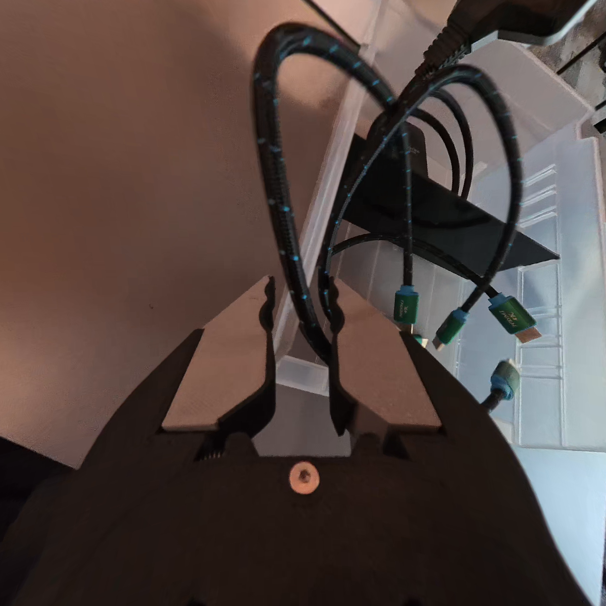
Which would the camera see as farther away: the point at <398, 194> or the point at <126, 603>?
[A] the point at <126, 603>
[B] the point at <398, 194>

B

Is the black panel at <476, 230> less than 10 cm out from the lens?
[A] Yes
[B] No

B

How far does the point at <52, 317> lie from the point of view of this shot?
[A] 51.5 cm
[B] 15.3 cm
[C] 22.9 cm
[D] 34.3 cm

B

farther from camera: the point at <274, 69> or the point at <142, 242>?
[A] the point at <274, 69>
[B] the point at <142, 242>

B

